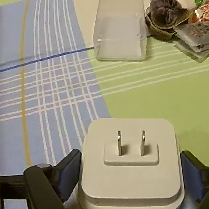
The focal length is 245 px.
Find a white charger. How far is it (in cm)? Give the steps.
Location: (131, 166)
Opposite edges: (81, 168), (182, 169)
Size in the image = √((182 − 81)² + (169 − 168)²) = 101 px
Real size ≈ 5.5 cm
Depth = focal length × real size / size in the image = 245 × 5.5 / 101 = 13.3 cm
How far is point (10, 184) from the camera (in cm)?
8.7
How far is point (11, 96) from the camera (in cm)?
22.3
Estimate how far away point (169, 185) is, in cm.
12.1
